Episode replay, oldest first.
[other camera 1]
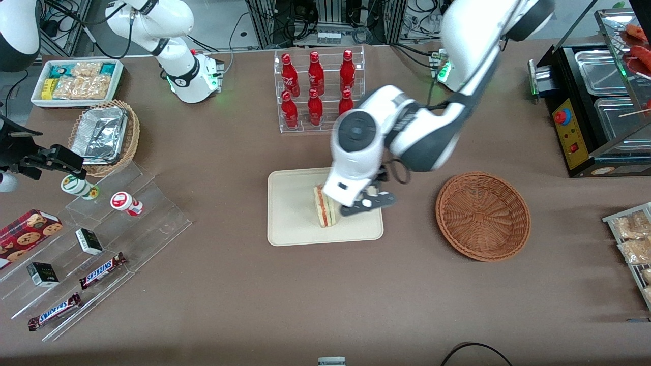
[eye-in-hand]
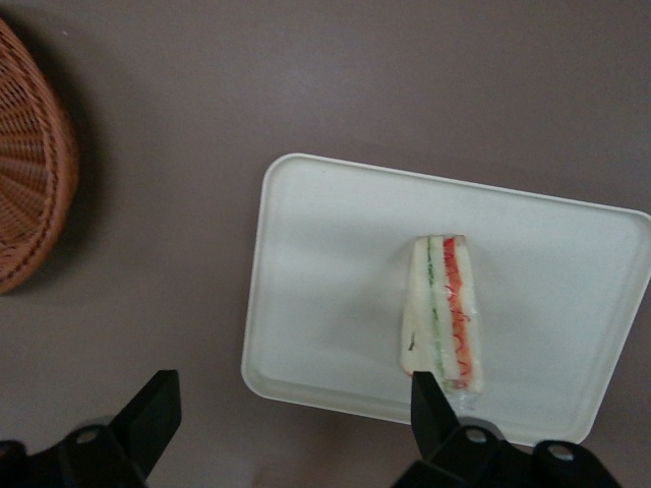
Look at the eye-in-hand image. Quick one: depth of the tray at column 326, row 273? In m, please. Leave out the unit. 0.404
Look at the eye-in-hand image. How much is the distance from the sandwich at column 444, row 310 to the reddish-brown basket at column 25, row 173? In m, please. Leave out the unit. 0.423
